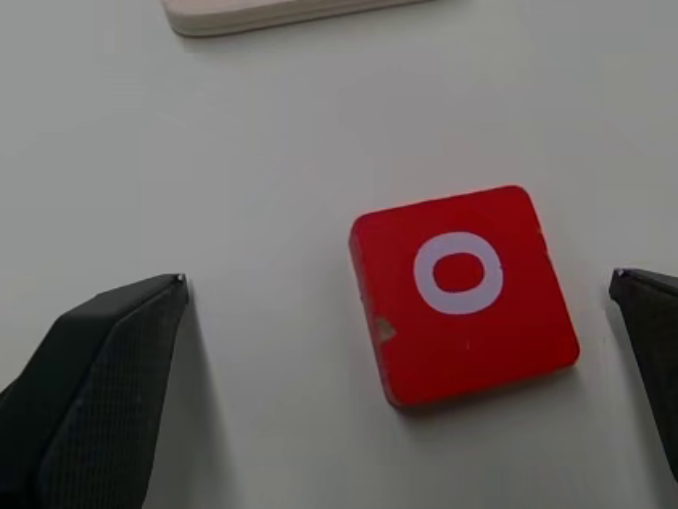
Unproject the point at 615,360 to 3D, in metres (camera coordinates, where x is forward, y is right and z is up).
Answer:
(0.107, 0.046, -0.018)

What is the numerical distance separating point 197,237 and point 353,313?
2.9cm

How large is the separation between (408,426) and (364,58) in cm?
6.8

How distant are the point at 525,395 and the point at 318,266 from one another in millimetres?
40

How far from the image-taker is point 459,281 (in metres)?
0.10

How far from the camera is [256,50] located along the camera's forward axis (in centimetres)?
12.0

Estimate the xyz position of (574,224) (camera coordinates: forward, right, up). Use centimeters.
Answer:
(11.3, 4.2, 0.5)

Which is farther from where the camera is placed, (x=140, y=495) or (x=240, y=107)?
(x=240, y=107)

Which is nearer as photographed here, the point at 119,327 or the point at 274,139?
the point at 119,327

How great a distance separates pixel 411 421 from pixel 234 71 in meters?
0.07

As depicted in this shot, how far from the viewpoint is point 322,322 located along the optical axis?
0.347 feet

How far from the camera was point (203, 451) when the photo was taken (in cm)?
10.0

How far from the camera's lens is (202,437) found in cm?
10.0

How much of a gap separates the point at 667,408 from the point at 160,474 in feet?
0.24

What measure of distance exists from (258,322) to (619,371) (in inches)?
2.38

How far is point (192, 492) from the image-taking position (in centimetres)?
9.8

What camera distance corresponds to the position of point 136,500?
0.08 metres

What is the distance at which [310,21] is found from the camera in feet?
0.40

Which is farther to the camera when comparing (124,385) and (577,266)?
(577,266)

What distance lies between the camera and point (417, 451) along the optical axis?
0.10 m

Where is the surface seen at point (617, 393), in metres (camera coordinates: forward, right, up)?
(0.105, 0.046, -0.023)
